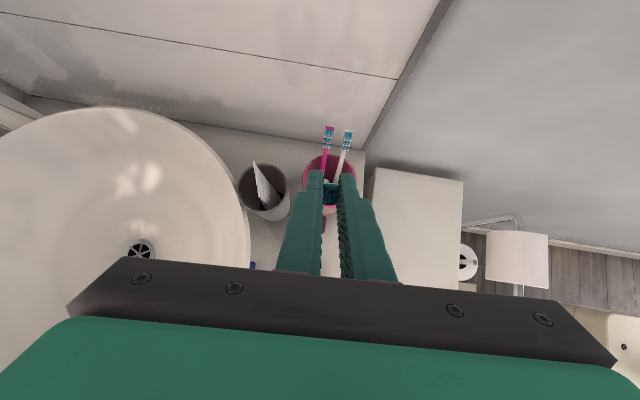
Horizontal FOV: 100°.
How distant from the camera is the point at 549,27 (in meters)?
0.23

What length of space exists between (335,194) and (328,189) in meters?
0.01

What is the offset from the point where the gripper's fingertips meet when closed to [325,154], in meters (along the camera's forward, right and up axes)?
(0.170, 0.000, 0.053)

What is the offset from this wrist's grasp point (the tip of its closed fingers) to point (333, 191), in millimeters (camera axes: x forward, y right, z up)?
(-16, 2, -5)

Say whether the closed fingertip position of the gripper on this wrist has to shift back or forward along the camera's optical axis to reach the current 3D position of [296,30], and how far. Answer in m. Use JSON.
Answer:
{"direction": "forward", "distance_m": 0.057}

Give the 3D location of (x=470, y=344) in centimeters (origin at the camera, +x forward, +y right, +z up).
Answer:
(6.3, 3.5, -3.4)

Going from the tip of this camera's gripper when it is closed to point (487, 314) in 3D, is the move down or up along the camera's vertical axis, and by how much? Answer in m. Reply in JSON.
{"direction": "down", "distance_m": 0.041}

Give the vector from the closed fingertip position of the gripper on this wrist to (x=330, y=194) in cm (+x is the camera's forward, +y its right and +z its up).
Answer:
(-2.2, 0.0, -0.7)

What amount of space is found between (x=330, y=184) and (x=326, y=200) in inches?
0.45

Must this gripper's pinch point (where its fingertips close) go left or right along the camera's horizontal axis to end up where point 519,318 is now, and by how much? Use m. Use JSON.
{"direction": "right", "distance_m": 0.045}

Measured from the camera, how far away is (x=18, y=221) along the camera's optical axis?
1.322ft

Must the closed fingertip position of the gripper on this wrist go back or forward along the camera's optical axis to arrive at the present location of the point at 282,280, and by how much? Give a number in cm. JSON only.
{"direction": "back", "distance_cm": 13.3}

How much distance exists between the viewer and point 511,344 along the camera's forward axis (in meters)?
0.06

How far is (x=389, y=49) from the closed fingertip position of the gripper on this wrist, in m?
0.17

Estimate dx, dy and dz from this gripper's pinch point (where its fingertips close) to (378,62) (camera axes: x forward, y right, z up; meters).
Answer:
(0.082, 0.055, 0.137)

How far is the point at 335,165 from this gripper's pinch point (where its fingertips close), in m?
0.23

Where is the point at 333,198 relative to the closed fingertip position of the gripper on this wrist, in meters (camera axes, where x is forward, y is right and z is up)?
(-0.021, 0.002, -0.010)

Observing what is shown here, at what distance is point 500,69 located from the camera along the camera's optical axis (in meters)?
0.29

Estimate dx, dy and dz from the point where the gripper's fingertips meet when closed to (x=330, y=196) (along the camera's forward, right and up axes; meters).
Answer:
(-0.021, 0.000, -0.008)
